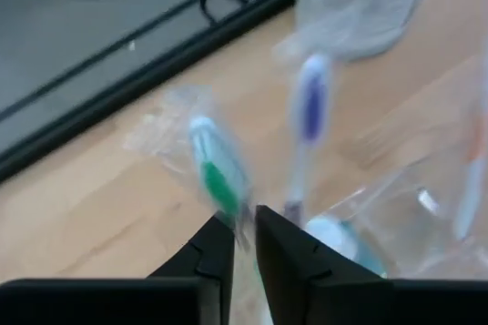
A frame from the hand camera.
[request] From the tips of the fingers, how far is it to the toothbrush near <468, 208>, in cm? No need to be exact.
[reply] 21
